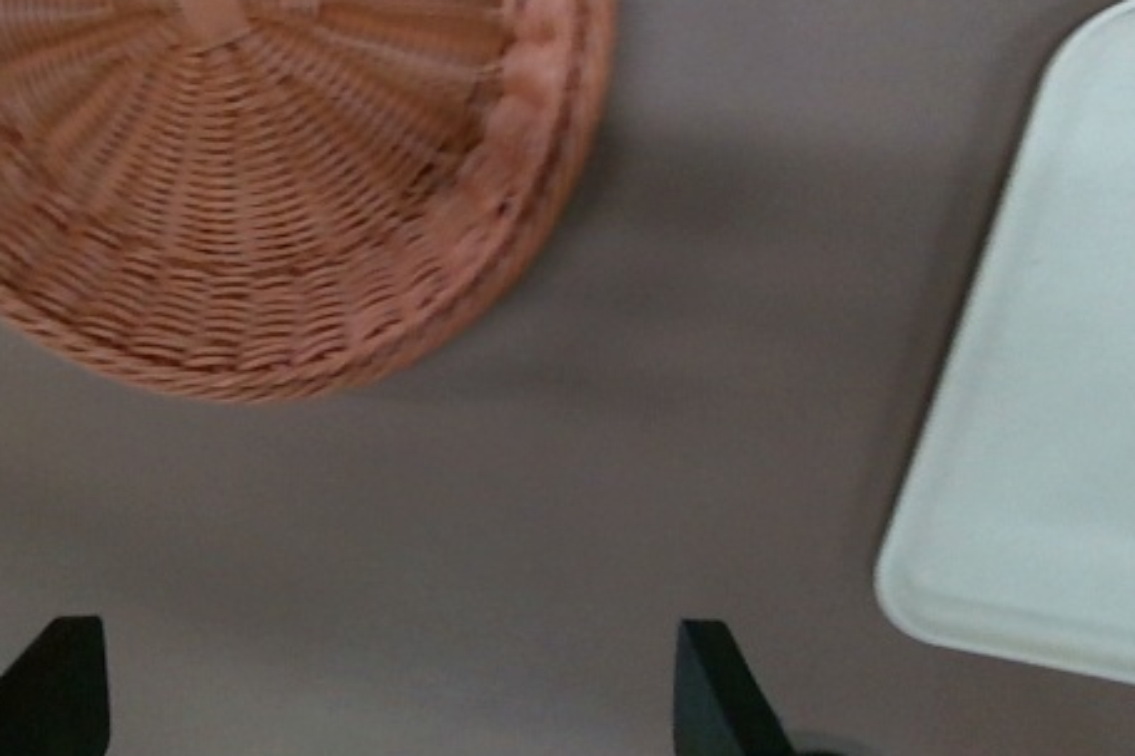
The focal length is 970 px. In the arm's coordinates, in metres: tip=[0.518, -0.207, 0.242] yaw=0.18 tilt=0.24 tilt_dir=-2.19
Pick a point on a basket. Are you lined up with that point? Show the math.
Basket: pixel (188, 31)
Where the gripper would land: (540, 255)
Error right in the image ≈ -0.134 m
Error up in the image ≈ 0.087 m
Image right, in the arm's axes = (cos(yaw), sin(yaw)) = (cos(0.18), sin(0.18)) = (0.984, 0.179)
Image up, in the arm's axes = (-sin(yaw), cos(yaw)) = (-0.179, 0.984)
Move = error right · image right + error up · image up = -0.134 · (0.984, 0.179) + 0.087 · (-0.179, 0.984) = (-0.147, 0.062) m
New position = tip + move = (0.518, -0.207) + (-0.147, 0.062) = (0.371, -0.145) m
Distance to move = √((-0.147)² + 0.062²) = 0.160 m
Lined up (within 0.02 m)? 0.160 ≥ 0.02, so no
